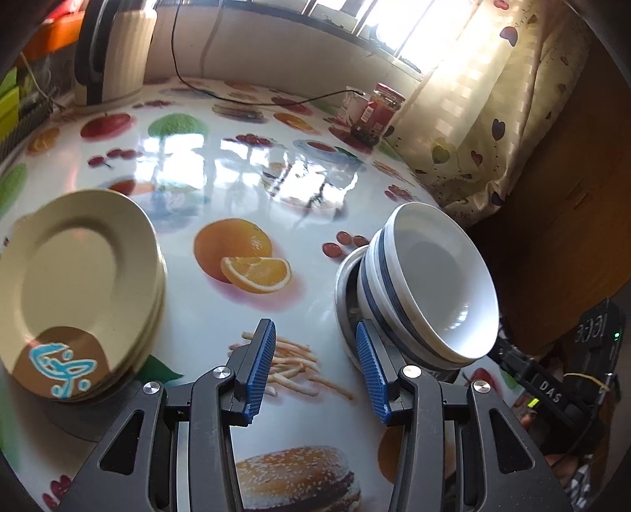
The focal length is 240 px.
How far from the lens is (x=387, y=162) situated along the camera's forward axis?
0.44 m

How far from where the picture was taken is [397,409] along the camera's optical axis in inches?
2.44

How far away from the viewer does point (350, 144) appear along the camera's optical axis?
42.0cm

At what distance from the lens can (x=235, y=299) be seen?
162 mm

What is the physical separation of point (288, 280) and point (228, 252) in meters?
0.05

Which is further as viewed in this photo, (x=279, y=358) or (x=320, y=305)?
(x=320, y=305)

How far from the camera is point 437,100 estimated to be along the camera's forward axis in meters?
0.46

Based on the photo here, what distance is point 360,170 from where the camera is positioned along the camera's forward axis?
363 millimetres

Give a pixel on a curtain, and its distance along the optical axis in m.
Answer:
(473, 118), 0.430 m

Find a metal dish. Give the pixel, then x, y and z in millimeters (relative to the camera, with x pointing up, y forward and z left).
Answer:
[343, 284], at (-13, 155, -19)

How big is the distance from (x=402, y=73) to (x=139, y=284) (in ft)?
2.55

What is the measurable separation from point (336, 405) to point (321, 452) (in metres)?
0.04

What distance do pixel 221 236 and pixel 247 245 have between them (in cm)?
2.3

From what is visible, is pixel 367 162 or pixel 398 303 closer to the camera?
pixel 398 303

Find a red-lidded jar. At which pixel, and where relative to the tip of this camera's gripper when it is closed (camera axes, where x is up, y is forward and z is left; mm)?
(375, 114), offset (328, 269, -121)

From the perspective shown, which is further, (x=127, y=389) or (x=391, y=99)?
(x=391, y=99)

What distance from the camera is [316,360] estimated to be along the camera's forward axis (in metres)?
0.16

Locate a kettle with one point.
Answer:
[118, 51]

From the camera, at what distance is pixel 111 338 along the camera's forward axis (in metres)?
0.09

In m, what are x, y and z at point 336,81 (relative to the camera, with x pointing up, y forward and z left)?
(0.485, 0.509, -0.062)

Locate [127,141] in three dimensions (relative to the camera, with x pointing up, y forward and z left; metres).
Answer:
(0.148, 0.201, 0.226)
